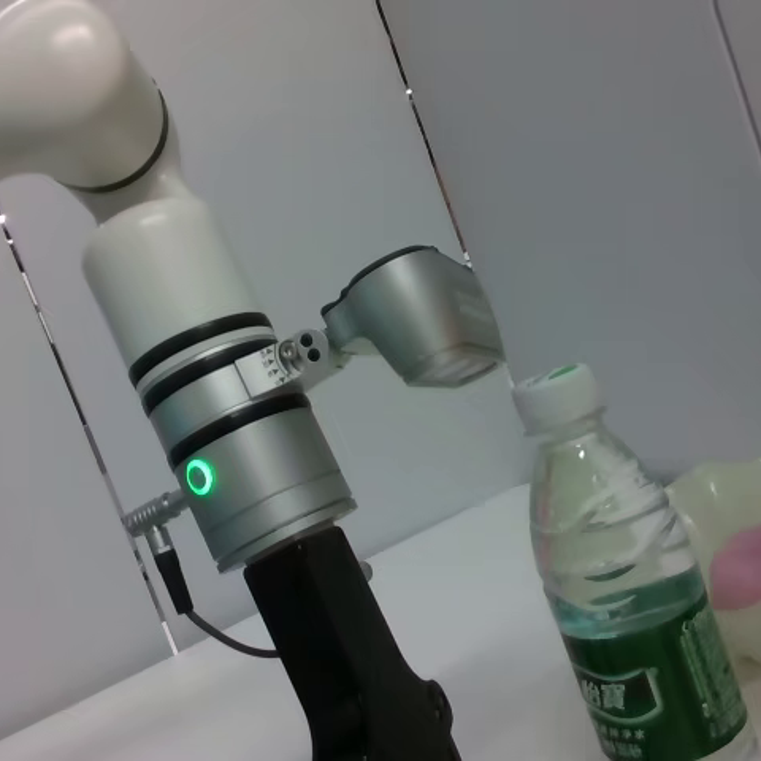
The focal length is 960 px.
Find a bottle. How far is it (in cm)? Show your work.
Location: (614, 558)
Endpoints: (548, 601), (691, 551)
Span in the image = √((691 - 548)² + (601 - 551)²) = 151 px
Physical span ≈ 5.8 cm
Distance = focal length × physical span / span in the image = 960 × 5.8 / 151 = 36.9 cm
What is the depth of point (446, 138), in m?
0.930
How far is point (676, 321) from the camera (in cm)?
73.6
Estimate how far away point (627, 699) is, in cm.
36.5
